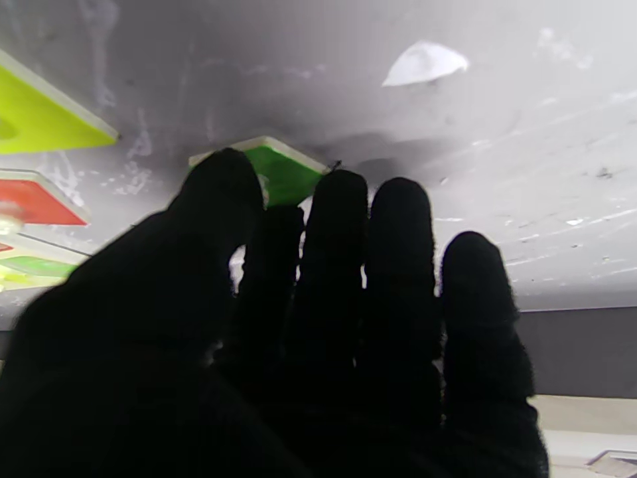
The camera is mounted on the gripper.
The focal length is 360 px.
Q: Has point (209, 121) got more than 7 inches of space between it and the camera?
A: No.
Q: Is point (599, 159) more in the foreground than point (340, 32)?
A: No.
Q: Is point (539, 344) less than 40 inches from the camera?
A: Yes.
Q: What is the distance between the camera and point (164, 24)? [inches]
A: ~2.5 inches.
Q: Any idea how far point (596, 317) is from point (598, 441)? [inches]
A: ~4.7 inches.
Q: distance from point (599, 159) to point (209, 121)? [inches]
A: ~4.6 inches.
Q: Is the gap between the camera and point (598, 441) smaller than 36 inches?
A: Yes.
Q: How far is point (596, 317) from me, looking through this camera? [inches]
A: ~15.7 inches.
